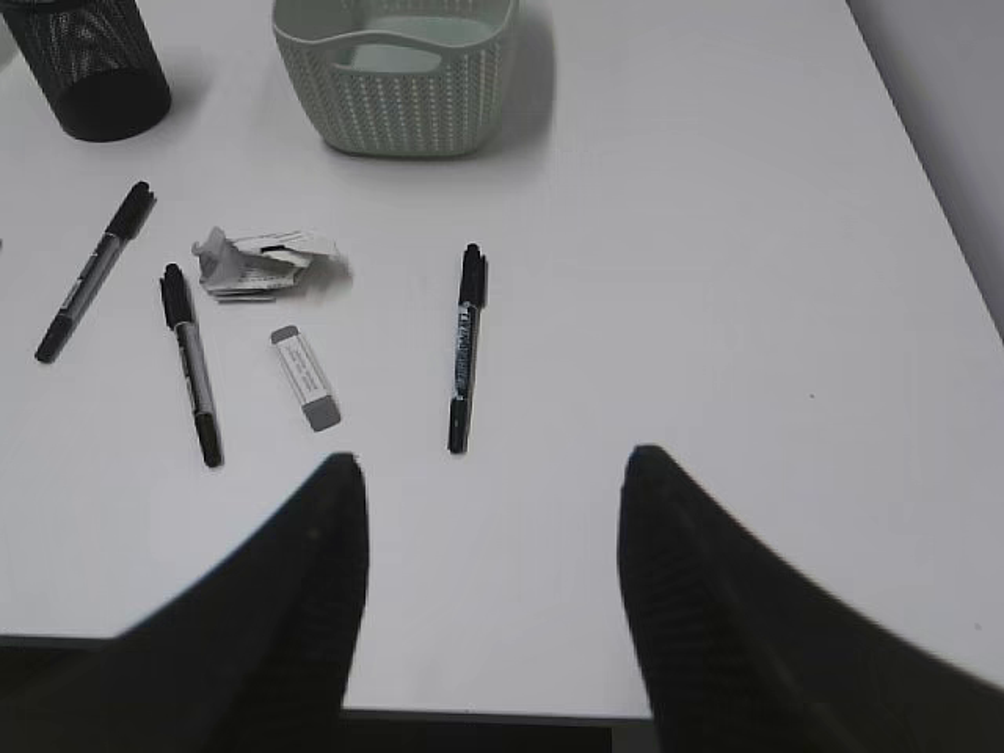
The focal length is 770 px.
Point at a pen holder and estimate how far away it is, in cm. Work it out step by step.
Position in the image: (93, 66)
Opposite edges: (37, 80), (148, 37)
Size in the image = sqrt((148 - 37)^2 + (80 - 37)^2) = 119 px
Physical size: about 7.4 cm
Distance = focal length * physical size / size in the image = 770 * 7.4 / 119 = 47.9 cm
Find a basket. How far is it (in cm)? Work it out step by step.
Position in the image: (396, 79)
Opposite edges: (291, 80), (507, 80)
Size in the image = 507 - 291 = 216 px
Physical size: about 13.2 cm
Distance = focal length * physical size / size in the image = 770 * 13.2 / 216 = 47.1 cm
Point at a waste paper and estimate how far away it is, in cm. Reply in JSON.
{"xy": [265, 265], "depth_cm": 44.4}
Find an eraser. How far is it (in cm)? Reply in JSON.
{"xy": [308, 380], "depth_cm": 39.3}
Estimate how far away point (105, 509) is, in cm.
36.2
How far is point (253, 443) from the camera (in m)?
0.38
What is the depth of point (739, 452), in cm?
37.9
